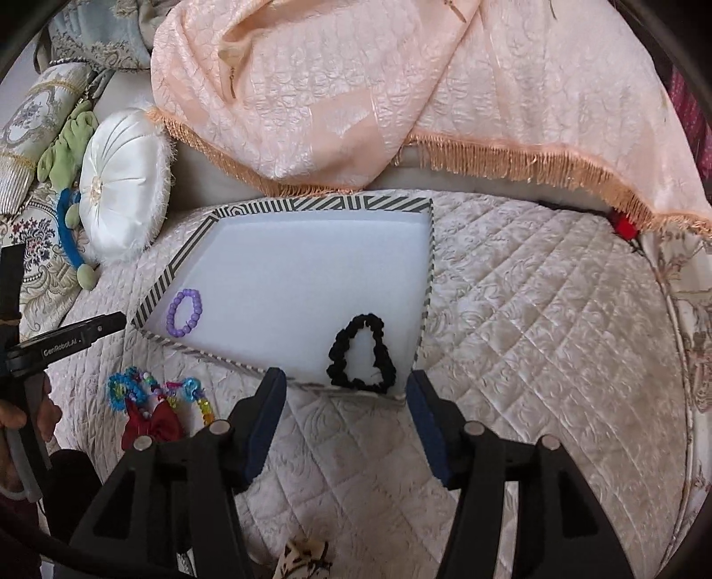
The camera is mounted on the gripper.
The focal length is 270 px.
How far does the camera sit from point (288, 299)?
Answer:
roughly 27.9 centimetres
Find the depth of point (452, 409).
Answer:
roughly 8.6 centimetres
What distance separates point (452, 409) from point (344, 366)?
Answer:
roughly 13.6 centimetres
